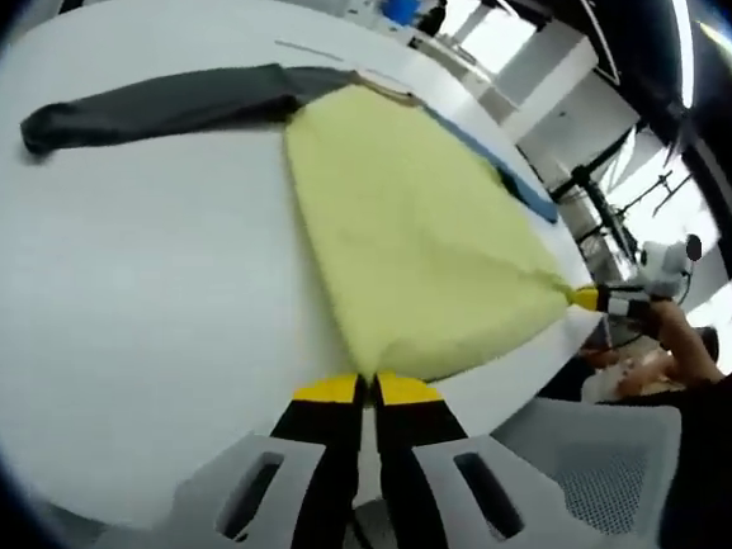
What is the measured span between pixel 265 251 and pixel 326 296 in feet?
0.152

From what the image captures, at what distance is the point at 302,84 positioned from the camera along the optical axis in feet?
0.852

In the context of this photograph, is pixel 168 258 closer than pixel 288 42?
Yes

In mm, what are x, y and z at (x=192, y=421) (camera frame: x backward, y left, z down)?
(-96, 84, 73)

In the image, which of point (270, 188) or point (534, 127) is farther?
point (534, 127)

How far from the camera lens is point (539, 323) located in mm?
259

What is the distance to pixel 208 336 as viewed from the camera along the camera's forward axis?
12.0 cm

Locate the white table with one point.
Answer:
(127, 292)

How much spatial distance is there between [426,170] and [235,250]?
215mm

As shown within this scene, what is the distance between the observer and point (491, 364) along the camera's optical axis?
0.665ft

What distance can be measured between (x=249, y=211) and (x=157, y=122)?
13.2cm

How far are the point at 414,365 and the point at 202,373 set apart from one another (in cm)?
12.0

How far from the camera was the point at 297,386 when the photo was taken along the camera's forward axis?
131mm

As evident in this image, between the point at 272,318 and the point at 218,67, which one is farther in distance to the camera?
the point at 218,67

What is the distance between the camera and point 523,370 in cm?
22.0

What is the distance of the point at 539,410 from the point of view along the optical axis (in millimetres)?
199

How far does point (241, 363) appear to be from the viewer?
0.123 meters

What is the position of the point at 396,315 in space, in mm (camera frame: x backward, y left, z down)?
(-163, -19, 25)
